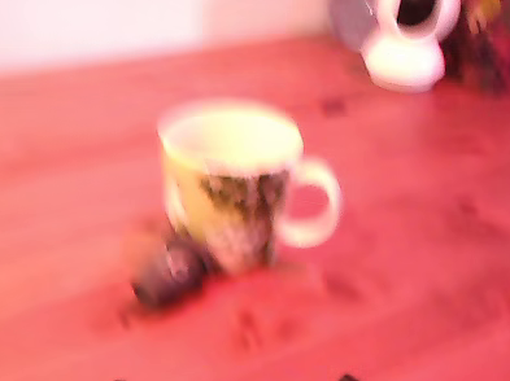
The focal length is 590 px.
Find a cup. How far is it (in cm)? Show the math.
Location: (232, 152)
Edge pixels: (165, 205), (305, 158)
Size in pixels = sqrt((305 - 165)^2 + (205 - 158)^2) = 148 px
Physical size: about 8.8 cm
Distance from the camera = focal length * physical size / size in pixels = 590 * 8.8 / 148 = 35.1 cm
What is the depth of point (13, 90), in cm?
59.6
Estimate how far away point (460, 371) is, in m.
0.309
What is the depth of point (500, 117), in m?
0.575
